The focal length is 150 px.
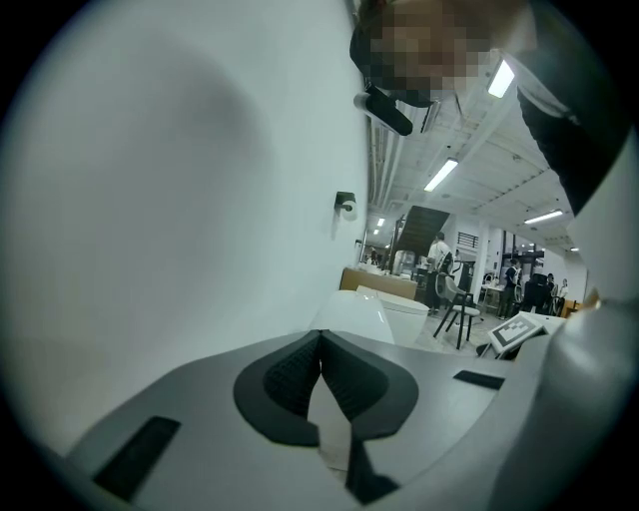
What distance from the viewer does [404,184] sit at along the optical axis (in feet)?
10.38

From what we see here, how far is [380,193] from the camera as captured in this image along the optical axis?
3504mm

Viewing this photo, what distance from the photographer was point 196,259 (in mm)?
176

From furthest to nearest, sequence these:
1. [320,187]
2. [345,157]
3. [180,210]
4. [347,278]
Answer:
[347,278] > [345,157] > [320,187] > [180,210]

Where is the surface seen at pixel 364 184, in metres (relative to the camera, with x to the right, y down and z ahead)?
(0.776, -1.176, 2.266)

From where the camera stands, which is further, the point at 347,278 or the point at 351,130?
the point at 347,278

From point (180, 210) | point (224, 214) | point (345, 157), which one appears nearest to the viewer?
point (180, 210)

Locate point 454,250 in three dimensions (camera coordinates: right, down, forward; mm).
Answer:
(3669, -164, 3213)

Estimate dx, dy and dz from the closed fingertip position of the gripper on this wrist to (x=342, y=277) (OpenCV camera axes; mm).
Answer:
(273, 186, 1517)

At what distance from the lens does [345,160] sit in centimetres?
85.3

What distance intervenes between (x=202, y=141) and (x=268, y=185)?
0.510 ft

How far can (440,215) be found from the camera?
3.69 metres

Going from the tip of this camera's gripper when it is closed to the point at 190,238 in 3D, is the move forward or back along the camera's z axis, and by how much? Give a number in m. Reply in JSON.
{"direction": "forward", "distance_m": 0.053}

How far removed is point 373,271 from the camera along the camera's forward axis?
1.65m

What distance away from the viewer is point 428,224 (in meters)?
4.02

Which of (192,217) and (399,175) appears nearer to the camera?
(192,217)

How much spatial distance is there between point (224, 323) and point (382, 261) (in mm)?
5327

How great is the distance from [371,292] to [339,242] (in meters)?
0.56

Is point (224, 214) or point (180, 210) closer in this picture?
point (180, 210)

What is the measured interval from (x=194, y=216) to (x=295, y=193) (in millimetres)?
277

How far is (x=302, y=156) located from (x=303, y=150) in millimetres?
19

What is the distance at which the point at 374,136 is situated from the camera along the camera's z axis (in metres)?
1.72

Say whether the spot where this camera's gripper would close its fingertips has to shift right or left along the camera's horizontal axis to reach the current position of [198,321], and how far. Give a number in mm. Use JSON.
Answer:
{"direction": "left", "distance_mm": 191}

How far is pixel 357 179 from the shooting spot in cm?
145.9

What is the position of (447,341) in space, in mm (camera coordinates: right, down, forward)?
(1619, 1066, 1374)

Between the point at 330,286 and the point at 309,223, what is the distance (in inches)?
28.19

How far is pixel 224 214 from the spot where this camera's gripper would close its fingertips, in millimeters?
215
